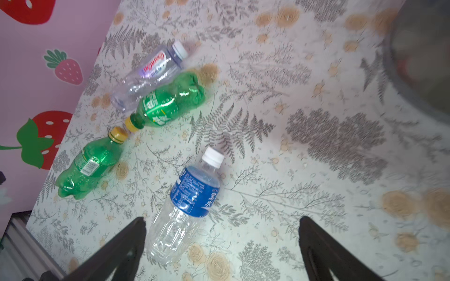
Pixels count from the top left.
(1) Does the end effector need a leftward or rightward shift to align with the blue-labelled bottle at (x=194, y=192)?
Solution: Left, that's it.
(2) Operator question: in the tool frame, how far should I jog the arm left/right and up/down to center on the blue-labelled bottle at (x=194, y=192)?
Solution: The gripper should go 3.4 centimetres left and 6.7 centimetres down.
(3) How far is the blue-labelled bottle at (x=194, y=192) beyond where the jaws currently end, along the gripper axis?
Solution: Around 9.4 centimetres forward.
